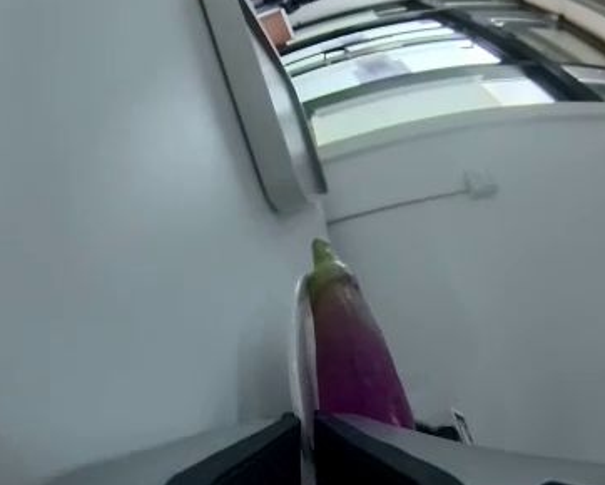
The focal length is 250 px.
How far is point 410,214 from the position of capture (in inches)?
30.32

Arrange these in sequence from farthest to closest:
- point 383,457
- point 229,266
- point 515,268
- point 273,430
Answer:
point 515,268
point 229,266
point 273,430
point 383,457

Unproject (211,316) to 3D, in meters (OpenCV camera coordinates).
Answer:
(-0.043, 0.035, 0.112)

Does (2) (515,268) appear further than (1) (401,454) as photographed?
Yes

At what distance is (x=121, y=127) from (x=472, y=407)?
0.76 m

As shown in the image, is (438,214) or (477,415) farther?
(438,214)

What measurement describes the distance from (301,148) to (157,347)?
49.5 centimetres

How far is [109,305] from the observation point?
0.06 metres

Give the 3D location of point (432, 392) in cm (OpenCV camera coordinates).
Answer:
(32.5, 35.7, 51.3)

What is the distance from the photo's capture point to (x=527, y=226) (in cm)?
64.2

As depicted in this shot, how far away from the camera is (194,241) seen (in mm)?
117

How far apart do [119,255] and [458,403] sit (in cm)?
71.1

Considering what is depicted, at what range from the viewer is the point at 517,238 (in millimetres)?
637

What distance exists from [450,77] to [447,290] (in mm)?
1773

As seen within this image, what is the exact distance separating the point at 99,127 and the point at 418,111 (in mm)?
1799

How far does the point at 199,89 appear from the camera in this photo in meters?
0.16

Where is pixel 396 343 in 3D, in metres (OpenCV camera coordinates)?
(0.248, 0.257, 0.598)

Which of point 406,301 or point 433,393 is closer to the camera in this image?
point 433,393

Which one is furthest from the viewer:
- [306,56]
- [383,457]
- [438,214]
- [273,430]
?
[306,56]

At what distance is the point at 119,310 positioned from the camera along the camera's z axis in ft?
0.22

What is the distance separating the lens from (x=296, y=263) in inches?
11.59

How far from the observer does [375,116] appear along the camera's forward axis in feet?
5.09

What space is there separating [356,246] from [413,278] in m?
0.19
